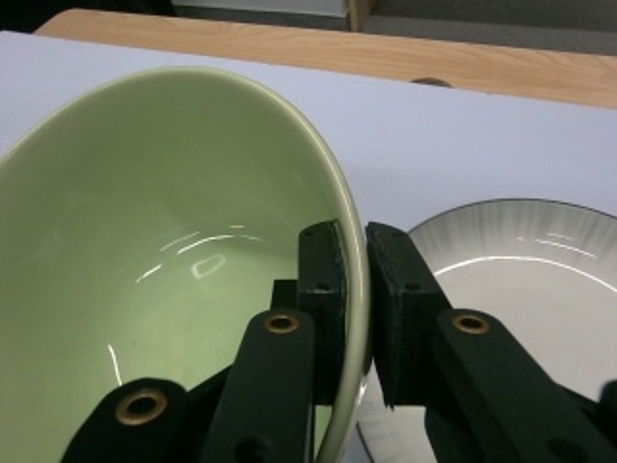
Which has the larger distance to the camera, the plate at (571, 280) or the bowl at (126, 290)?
The plate
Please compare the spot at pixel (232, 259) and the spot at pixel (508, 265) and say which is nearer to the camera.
The spot at pixel (232, 259)
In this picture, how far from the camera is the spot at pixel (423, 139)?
Approximately 0.308 m
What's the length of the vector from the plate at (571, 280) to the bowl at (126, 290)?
Approximately 0.214 m
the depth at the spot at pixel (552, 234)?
Approximately 0.222 m
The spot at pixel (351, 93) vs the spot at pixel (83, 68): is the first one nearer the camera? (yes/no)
Yes
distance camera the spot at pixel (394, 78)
Approximately 0.379 m
